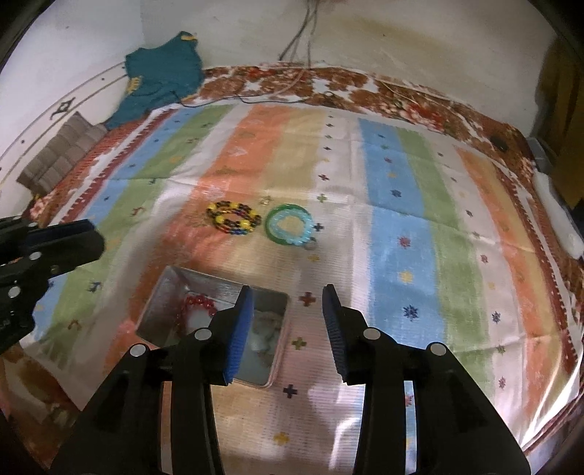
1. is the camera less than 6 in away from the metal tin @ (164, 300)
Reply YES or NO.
NO.
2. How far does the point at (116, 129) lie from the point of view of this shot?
22.6 in.
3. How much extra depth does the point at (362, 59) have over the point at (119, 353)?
19.4 in.
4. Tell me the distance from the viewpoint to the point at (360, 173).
16.3 in.
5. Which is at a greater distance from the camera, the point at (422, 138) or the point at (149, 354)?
The point at (422, 138).
